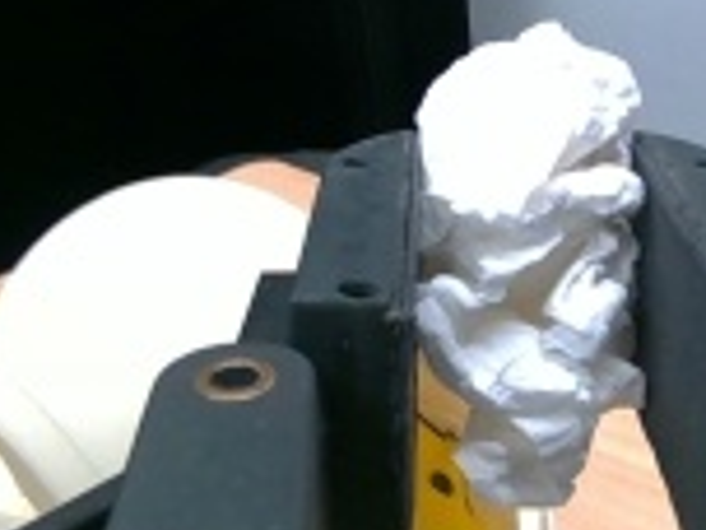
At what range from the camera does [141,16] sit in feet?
5.060

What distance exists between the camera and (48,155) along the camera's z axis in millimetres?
1512

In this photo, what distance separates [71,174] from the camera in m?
1.545

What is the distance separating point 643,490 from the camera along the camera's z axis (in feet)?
1.421

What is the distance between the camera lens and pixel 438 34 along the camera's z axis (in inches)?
74.04

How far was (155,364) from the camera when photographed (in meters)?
0.205
